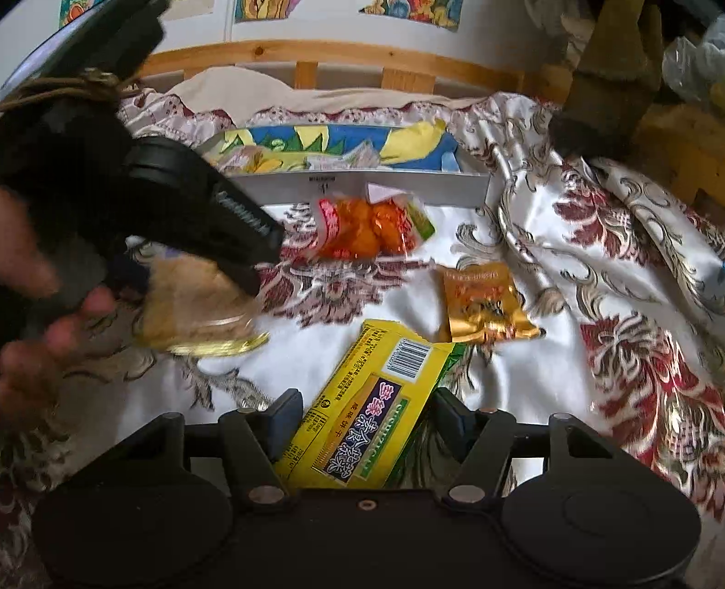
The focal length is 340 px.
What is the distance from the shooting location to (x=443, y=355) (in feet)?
0.47

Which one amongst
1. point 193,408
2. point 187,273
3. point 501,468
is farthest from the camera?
point 187,273

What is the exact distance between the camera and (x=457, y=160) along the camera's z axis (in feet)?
1.36

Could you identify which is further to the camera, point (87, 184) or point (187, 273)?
point (187, 273)

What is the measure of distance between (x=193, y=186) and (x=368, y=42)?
0.78m

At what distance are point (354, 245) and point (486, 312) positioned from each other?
120mm

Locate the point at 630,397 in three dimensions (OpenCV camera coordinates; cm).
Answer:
(15.0, 5.5, 14.1)

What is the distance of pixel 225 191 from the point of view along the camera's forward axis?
0.12m

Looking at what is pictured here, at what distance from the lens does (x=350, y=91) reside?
0.62m

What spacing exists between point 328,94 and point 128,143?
2.095 ft

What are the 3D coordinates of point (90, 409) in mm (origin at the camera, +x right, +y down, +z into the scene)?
(-146, 59, 132)

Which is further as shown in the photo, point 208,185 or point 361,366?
point 361,366

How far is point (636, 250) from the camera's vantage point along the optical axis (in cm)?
30.0

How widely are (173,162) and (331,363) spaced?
0.13 m

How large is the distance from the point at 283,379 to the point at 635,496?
0.520 ft

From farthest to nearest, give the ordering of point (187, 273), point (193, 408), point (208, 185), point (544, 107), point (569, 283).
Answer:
point (544, 107) → point (569, 283) → point (187, 273) → point (193, 408) → point (208, 185)

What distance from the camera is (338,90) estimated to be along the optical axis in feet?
2.01

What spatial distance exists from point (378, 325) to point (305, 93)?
0.62m

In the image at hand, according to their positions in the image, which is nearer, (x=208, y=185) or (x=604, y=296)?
(x=208, y=185)

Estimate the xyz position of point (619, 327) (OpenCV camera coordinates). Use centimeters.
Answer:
(18.6, 2.1, 19.7)

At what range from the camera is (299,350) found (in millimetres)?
191

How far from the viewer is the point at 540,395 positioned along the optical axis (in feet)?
0.52

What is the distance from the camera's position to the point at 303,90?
61.6 centimetres
